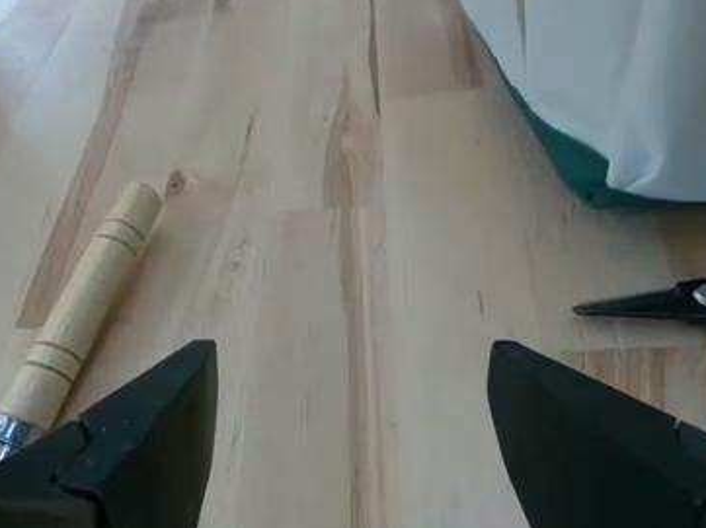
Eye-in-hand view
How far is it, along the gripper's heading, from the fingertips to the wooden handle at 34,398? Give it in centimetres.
6.4 cm.

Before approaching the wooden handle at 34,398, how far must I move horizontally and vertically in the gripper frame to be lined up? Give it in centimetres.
8.9 cm left, then 4.8 cm down.

